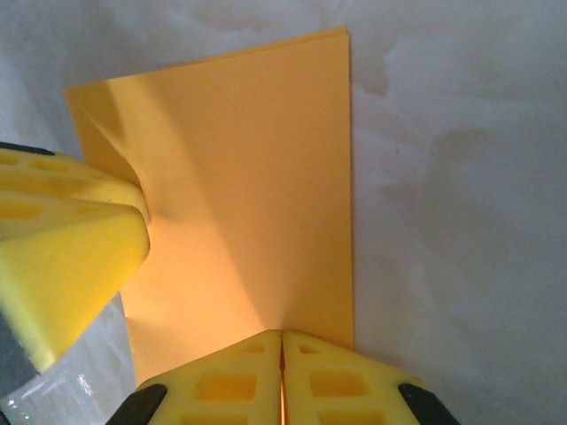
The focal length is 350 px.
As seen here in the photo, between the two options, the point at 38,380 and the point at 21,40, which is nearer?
the point at 21,40

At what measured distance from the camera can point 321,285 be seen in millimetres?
82

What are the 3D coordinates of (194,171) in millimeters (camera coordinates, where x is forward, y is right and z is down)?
(95, -24, -12)

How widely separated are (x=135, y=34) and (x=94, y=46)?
23 millimetres

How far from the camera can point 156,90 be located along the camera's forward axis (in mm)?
96

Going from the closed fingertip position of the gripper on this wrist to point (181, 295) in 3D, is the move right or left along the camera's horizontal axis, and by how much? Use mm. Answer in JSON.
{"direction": "left", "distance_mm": 35}

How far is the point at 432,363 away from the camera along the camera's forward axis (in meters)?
0.07

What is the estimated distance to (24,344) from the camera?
7.4cm

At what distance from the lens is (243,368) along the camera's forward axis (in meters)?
0.07

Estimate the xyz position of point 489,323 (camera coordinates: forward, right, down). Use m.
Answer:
(0.062, 0.037, 0.019)

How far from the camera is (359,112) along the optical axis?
6.6 cm

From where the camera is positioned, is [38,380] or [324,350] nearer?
[324,350]

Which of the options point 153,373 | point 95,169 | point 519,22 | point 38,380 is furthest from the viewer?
point 38,380

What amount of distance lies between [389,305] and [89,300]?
2.79 inches

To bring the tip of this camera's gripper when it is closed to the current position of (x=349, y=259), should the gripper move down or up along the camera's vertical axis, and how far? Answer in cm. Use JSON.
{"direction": "up", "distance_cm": 2.6}

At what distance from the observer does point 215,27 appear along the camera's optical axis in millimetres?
79

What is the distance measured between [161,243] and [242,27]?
0.230 ft

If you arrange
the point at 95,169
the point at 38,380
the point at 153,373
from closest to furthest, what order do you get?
1. the point at 95,169
2. the point at 153,373
3. the point at 38,380

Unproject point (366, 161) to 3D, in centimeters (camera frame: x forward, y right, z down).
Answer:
(6.8, 1.6, -1.1)

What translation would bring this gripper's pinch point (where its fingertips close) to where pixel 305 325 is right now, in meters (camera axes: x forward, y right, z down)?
(-0.006, 0.005, -0.008)

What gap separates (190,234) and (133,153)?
0.03 metres

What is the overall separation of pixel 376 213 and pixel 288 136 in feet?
0.08

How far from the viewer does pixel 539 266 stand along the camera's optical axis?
56 mm

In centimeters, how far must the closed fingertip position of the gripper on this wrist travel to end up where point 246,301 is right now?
1.6

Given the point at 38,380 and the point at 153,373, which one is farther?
the point at 38,380

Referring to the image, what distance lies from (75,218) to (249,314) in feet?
0.17

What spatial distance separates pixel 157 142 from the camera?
100 mm
